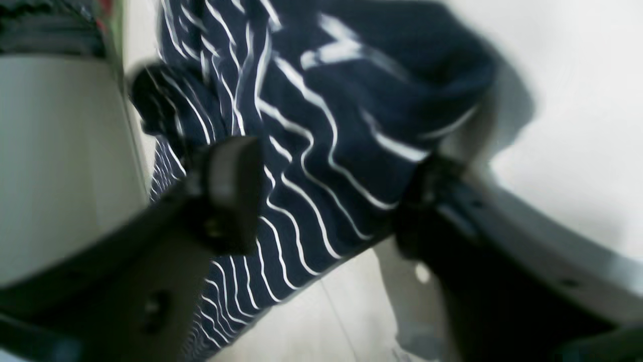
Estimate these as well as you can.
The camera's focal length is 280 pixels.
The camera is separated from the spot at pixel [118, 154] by 28 inches.
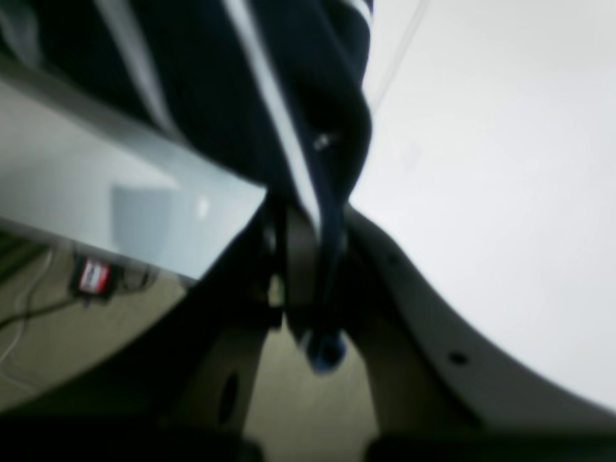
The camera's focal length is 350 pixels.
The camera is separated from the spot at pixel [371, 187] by 8 inches.
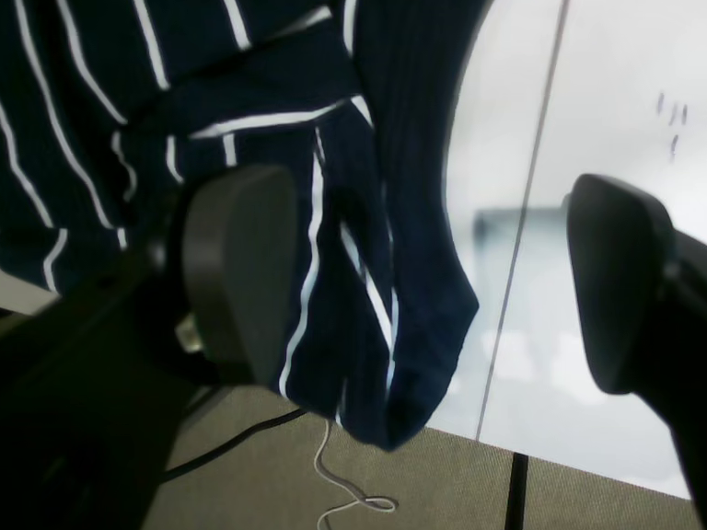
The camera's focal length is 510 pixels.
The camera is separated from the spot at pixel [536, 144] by 6 inches.
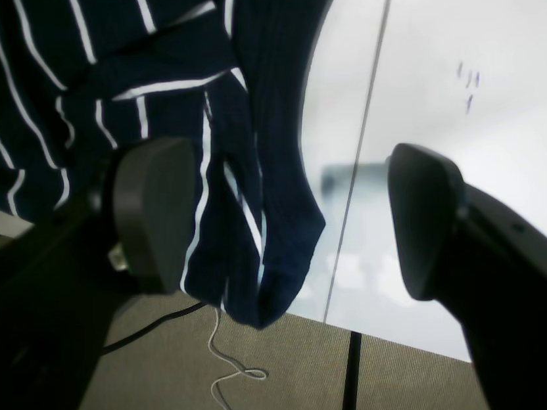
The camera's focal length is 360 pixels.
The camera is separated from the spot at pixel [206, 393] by 51 inches.
